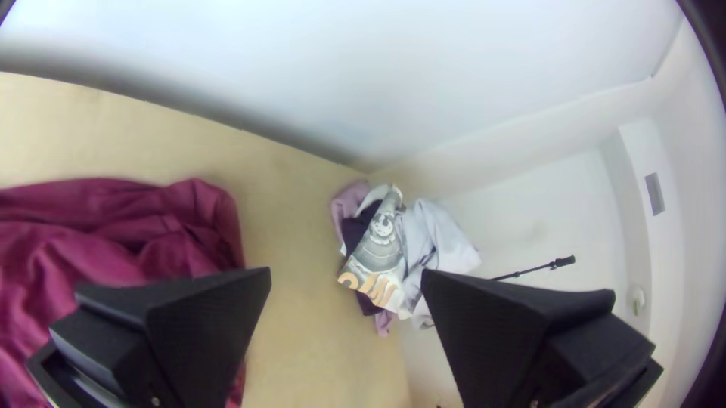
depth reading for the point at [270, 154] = 39.4 centimetres.
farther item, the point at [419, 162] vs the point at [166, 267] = The point at [419, 162].
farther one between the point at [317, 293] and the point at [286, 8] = The point at [317, 293].
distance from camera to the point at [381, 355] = 49.1 centimetres.
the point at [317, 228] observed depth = 44.1 centimetres.
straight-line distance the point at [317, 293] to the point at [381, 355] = 23.8 centimetres.
